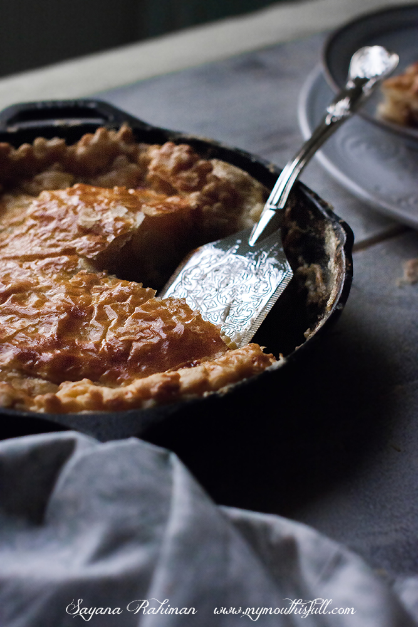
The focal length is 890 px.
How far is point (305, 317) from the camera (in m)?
0.541
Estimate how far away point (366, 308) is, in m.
0.584
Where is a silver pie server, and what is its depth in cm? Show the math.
Position in the image: (259, 251)
Edges: (206, 319), (381, 48)
Apparent size = sqrt((381 - 206)^2 + (319 - 48)^2) = 323 px
Actual size ≈ 19.5 cm
Depth = focal length * actual size / apparent size = 890 * 19.5 / 323 = 53.7 cm
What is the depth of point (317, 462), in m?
0.473
